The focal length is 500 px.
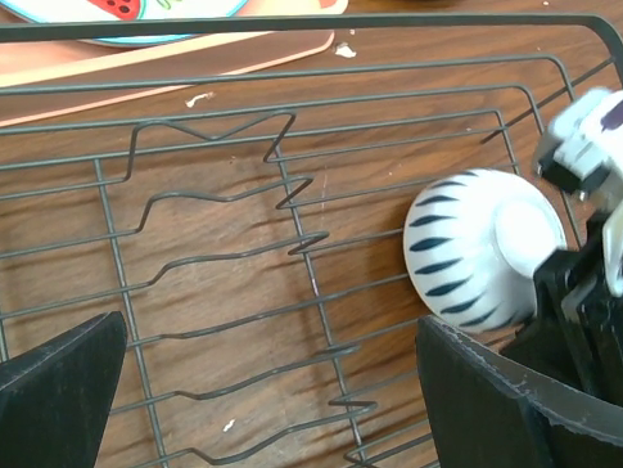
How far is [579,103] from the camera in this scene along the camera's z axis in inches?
8.09

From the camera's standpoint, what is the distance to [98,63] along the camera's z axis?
10.68 inches

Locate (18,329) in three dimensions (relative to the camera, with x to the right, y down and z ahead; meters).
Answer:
(-0.155, 0.051, 0.258)

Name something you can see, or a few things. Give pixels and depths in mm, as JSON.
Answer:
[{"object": "dish rack", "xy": [262, 23], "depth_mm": 233}]

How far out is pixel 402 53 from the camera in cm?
40.5

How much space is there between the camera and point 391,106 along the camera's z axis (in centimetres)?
38.8

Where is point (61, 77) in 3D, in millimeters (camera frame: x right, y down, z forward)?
(-133, -83, 262)

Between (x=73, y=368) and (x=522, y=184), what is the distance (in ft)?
0.937

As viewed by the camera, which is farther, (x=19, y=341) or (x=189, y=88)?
(x=189, y=88)

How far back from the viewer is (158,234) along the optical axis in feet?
0.979

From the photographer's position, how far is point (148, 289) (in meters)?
0.289

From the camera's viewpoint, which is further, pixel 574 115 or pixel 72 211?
pixel 72 211

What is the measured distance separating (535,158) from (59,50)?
257 millimetres

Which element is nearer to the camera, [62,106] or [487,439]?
[487,439]

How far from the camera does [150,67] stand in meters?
0.293

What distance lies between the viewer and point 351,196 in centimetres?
35.5

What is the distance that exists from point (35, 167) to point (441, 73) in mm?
312

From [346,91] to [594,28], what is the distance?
167 millimetres
